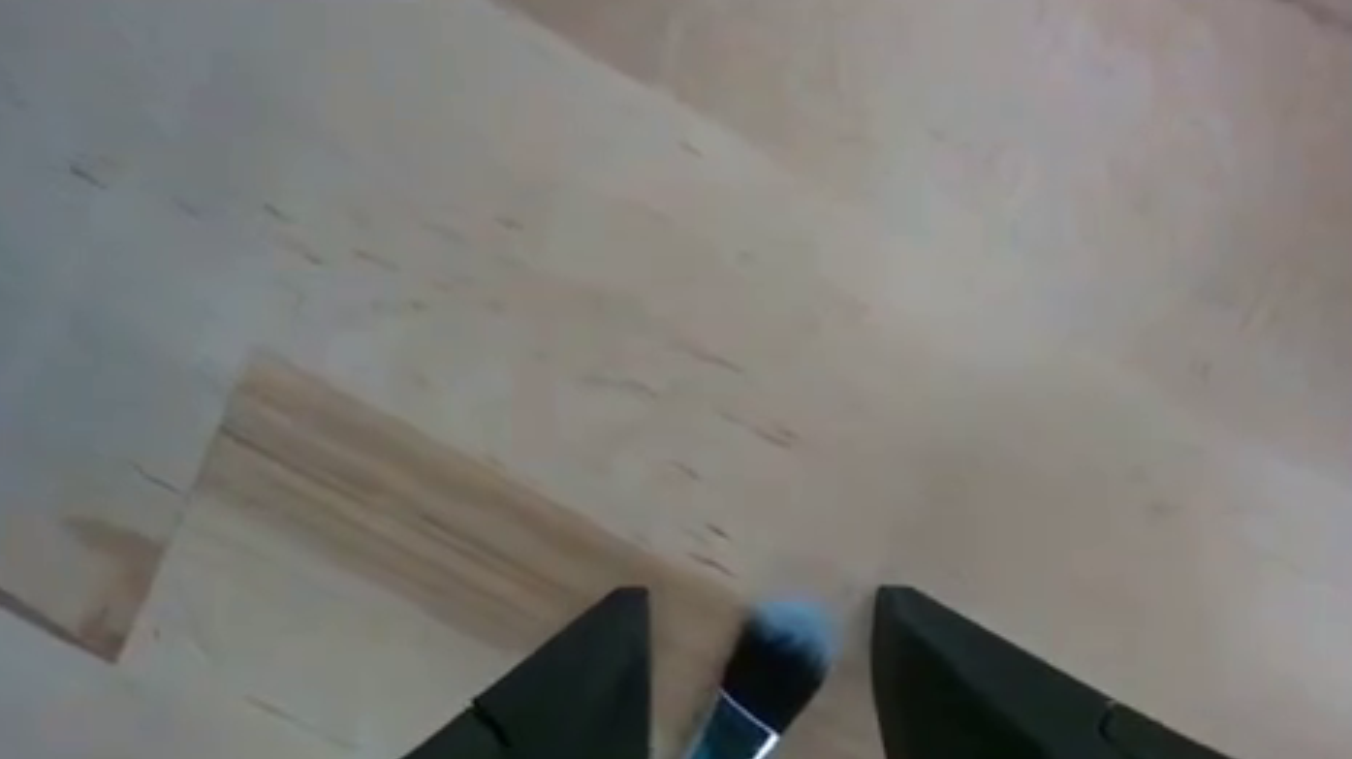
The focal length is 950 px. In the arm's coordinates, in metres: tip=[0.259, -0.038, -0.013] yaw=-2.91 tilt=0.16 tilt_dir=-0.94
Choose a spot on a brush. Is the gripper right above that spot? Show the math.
Brush: pixel (734, 719)
Where the gripper would land: (783, 629)
Gap right in the picture ≈ -0.006 m
Gap up in the picture ≈ -0.012 m
Picture right, in the arm's axes = (cos(yaw), sin(yaw)) = (cos(-2.91), sin(-2.91)) = (-0.973, -0.230)
Picture up, in the arm's axes = (-sin(yaw), cos(yaw)) = (0.230, -0.973)
Move = gap right × picture right + gap up × picture up = -0.006 × (-0.973, -0.230) + (-0.012) × (0.230, -0.973) = (0.003, 0.013) m
Goal = tip + move = (0.259, -0.038) + (0.003, 0.013) = (0.262, -0.025) m
Distance to move = √(0.003² + 0.013²) = 0.013 m
Lined up (within 0.02 m)? 0.013 < 0.02, so yes
